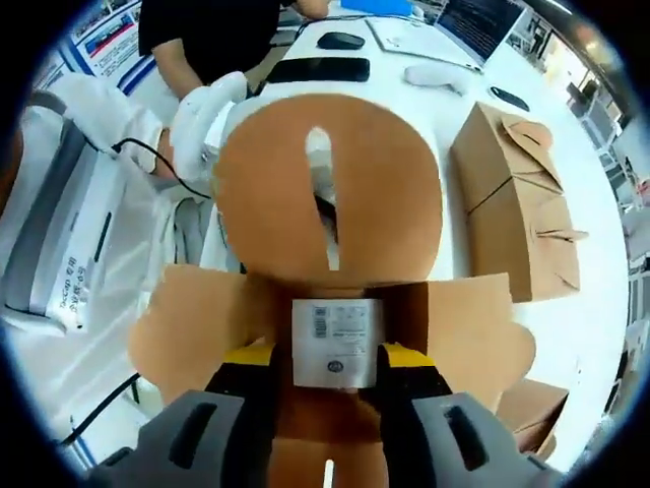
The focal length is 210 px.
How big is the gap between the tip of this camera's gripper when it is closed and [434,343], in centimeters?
6.2

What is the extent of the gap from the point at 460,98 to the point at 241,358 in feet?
1.424

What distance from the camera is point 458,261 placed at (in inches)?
7.17

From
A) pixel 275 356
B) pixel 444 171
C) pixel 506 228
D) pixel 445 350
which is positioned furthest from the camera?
pixel 444 171

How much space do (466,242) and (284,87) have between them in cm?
33.3

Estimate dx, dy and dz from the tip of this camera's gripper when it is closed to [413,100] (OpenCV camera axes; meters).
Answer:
(0.114, -0.270, 0.118)

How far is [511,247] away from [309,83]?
34.0 centimetres

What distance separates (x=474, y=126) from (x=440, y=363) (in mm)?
215

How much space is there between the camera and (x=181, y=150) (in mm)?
74

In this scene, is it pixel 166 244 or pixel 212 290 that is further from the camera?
pixel 166 244

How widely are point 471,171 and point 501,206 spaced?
0.063 metres

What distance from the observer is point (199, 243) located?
0.314 meters

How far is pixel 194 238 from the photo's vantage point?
316mm

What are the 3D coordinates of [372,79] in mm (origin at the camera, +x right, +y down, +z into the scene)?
(69, -265, 263)

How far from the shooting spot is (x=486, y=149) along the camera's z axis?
5.66 inches

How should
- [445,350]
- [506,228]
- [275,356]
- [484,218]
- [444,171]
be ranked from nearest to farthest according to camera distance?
1. [445,350]
2. [275,356]
3. [506,228]
4. [484,218]
5. [444,171]

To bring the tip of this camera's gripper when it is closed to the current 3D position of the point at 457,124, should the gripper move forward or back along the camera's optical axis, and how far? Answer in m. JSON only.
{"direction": "forward", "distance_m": 0.102}

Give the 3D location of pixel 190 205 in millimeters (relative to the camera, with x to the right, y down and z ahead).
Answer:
(-261, -74, 338)

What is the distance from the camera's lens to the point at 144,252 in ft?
0.778

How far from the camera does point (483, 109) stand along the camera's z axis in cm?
13.6

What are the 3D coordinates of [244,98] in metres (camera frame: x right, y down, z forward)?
(-0.048, -0.083, 0.093)

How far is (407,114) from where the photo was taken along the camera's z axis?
0.236 metres

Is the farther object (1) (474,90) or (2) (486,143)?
(1) (474,90)

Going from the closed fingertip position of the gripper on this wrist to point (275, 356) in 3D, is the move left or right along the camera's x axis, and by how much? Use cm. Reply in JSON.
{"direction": "left", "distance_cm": 3.8}

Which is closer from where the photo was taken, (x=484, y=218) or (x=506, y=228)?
(x=506, y=228)

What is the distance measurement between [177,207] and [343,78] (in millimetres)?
369

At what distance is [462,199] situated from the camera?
199 mm
